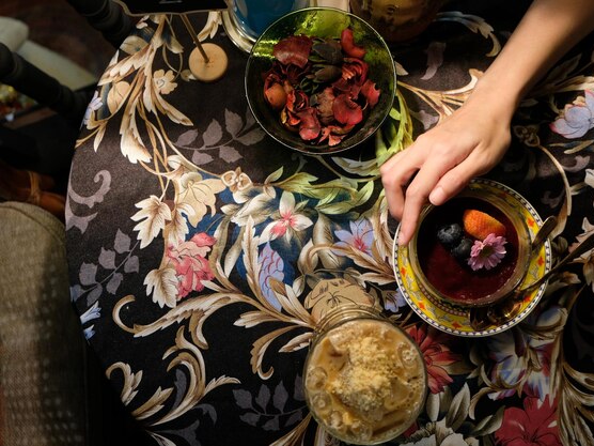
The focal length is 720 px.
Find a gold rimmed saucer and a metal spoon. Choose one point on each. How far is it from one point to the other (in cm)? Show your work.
Gold rimmed saucer: pixel (459, 313), depth ~ 65.2 cm
Metal spoon: pixel (519, 294), depth ~ 64.8 cm
Offset across the image ~ 5.6 cm
Depth offset = 65.2 - 64.8 = 0.4 cm
Total distance = sqrt(offset across the image**2 + depth offset**2) = sqrt(5.6**2 + 0.4**2) = 5.6 cm
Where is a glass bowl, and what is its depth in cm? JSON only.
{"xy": [323, 30], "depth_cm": 69.3}
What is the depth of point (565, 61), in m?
0.71
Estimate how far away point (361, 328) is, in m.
0.62
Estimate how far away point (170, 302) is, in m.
0.68
